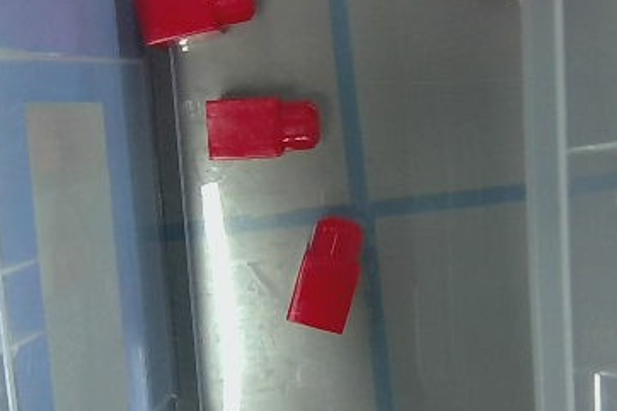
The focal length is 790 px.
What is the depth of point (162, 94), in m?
0.43
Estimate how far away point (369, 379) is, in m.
0.45
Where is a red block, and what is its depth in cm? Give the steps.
Location: (326, 282)
Endpoints: (314, 326), (345, 220)
Size in the image = √((345 − 314)² + (326 − 220)²) = 110 px
Real size ≈ 5.8 cm
Depth = focal length × real size ÷ size in the image = 790 × 5.8 ÷ 110 = 41.7 cm
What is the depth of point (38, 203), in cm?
29.5
